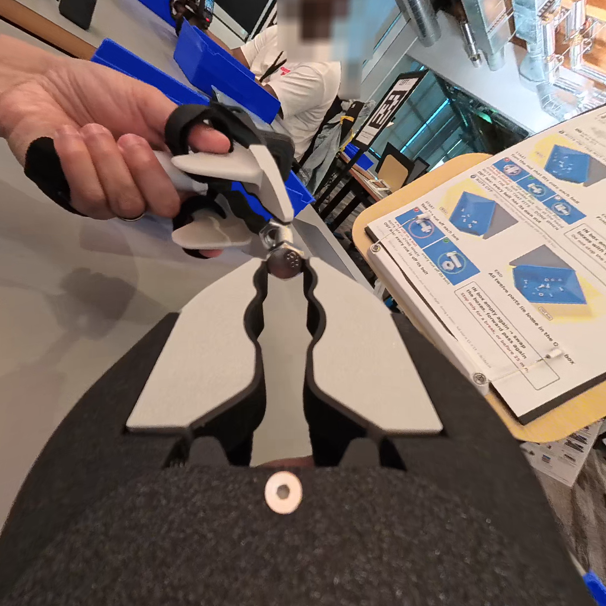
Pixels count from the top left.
what's the gap in depth from the point at (39, 117) to the point at (392, 100)
Roughly is fine.
Answer: The extra depth of the point at (392, 100) over the point at (39, 117) is 97 cm.
depth from camera for the point at (600, 169)
Roughly is fine.
Answer: The point at (600, 169) is at a depth of 40 cm.
Tell me how far into the scene the point at (20, 51) sits, measured from the camera. Roughly is fine.
Answer: The range from the camera to the point at (20, 51) is 17 cm.
So how far away from us is the point at (49, 42) in this picture? Roughly is fine.
Answer: In camera coordinates, the point at (49, 42) has a depth of 46 cm.
